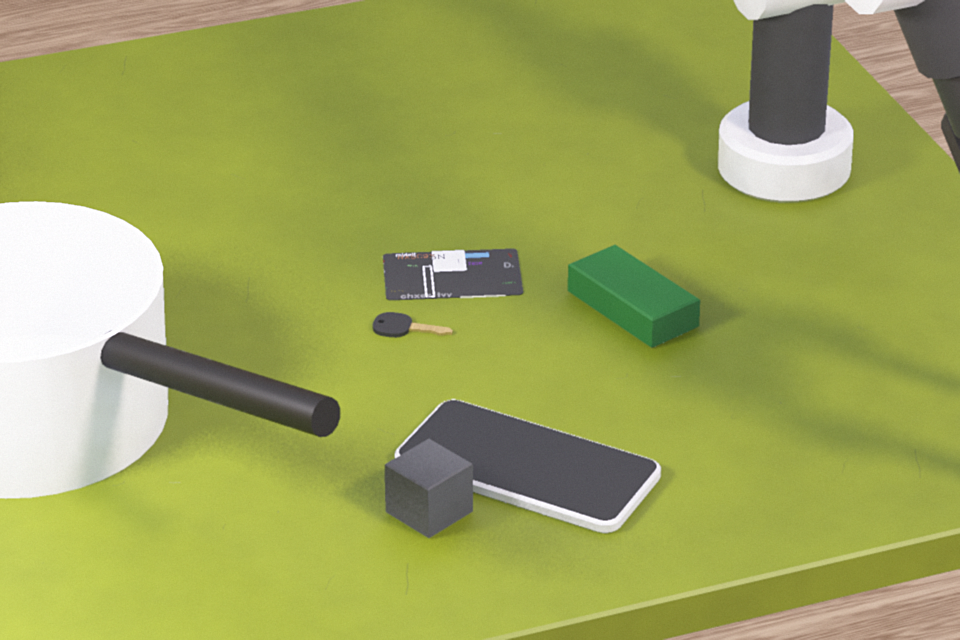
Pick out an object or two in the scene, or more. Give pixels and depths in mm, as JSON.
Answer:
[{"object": "phone", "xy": [540, 465], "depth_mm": 1759}, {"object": "card", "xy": [452, 274], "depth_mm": 1942}]

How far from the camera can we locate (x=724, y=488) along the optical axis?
1754mm

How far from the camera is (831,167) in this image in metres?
2.006

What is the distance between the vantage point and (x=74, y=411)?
1.726 meters

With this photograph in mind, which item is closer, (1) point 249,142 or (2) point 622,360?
(2) point 622,360

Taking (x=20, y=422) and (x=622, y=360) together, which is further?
(x=622, y=360)

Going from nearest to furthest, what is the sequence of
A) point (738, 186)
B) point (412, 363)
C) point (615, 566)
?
1. point (615, 566)
2. point (412, 363)
3. point (738, 186)

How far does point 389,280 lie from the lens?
1936 mm

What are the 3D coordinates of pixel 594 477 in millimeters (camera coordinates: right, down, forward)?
(65, 90, 1749)

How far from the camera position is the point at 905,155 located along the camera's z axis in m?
2.065

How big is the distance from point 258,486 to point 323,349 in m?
0.143

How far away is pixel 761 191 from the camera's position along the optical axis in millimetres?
2010

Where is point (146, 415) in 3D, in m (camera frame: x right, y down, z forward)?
(-0.192, 0.055, 1.774)

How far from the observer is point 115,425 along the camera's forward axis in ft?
5.744

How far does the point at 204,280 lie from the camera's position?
1.939 m

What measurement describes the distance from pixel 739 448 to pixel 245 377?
12.31 inches

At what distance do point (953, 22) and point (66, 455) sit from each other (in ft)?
1.813

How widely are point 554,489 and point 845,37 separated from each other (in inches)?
91.95
